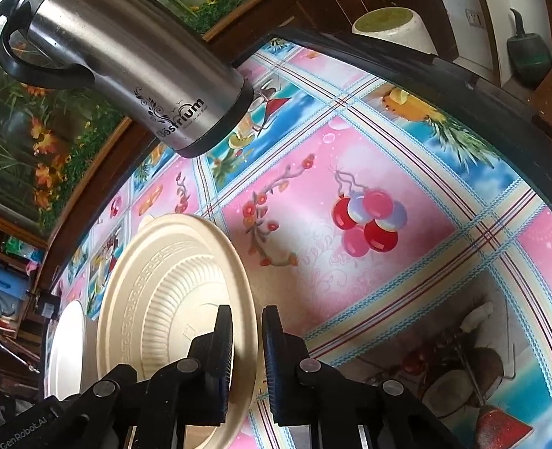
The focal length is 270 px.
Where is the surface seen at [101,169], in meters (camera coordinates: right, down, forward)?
(-0.724, -0.250, 0.956)

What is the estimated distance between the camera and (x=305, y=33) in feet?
0.937

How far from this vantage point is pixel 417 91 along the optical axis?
157 mm

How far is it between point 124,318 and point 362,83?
256 mm

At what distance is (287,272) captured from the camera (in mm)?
155

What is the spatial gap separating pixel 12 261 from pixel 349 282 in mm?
1743

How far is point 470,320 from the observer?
0.290 ft

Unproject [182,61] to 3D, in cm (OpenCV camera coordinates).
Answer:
(-8.2, -15.7, 21.3)

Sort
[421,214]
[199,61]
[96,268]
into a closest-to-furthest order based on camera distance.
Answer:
[421,214], [199,61], [96,268]

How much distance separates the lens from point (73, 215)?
3.364ft

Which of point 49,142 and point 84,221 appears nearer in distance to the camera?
point 49,142

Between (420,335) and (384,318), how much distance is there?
2.0cm

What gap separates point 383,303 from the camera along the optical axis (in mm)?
116

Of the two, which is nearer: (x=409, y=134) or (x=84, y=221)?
(x=409, y=134)

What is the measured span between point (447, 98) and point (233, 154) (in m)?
0.190

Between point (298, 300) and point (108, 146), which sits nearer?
point (298, 300)

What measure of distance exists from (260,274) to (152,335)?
9.0 centimetres

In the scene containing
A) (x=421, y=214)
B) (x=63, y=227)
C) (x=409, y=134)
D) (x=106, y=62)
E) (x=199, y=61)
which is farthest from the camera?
(x=63, y=227)

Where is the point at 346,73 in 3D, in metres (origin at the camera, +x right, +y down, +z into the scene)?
(0.065, -0.134, 0.210)

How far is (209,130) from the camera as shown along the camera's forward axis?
0.264 meters

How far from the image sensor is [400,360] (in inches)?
3.88

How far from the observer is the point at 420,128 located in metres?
0.145

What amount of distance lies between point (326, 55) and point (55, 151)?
3.842 ft
